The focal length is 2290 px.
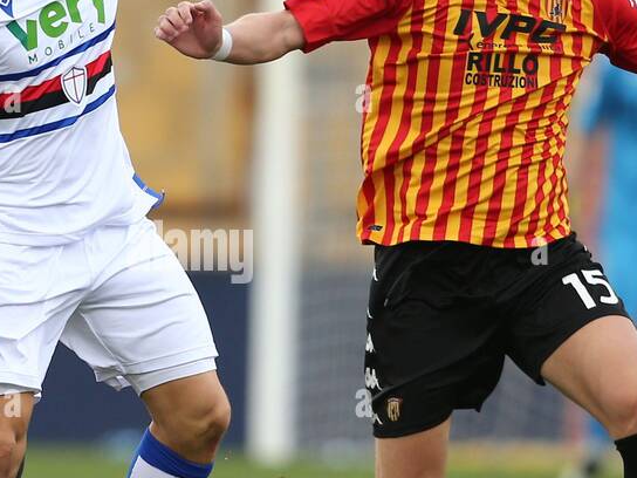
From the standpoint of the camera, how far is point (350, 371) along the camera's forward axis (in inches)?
522

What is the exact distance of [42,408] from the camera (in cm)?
1421

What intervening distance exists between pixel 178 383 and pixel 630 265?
566 cm

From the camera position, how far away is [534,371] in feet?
19.9

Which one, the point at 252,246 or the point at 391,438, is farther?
the point at 252,246

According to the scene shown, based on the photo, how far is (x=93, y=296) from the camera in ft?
20.2

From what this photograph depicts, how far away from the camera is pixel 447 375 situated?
615cm

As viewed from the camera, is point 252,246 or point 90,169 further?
point 252,246

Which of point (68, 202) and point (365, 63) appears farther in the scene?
point (365, 63)

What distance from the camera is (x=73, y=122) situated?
6.11 m

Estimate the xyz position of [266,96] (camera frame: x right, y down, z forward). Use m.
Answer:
(-0.30, -0.81, 13.11)

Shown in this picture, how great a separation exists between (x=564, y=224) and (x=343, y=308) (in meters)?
7.21

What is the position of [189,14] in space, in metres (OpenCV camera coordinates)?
(-0.33, -0.57, 5.81)

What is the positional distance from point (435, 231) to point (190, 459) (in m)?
0.91

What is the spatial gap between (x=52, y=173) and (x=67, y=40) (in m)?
0.36

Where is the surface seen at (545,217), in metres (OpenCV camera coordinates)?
(0.60, -0.06, 6.14)

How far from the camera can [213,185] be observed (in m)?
15.2

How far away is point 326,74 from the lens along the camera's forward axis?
1357cm

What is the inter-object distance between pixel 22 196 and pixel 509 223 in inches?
50.8

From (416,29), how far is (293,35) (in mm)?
342

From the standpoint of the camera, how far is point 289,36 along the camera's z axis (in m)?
6.04
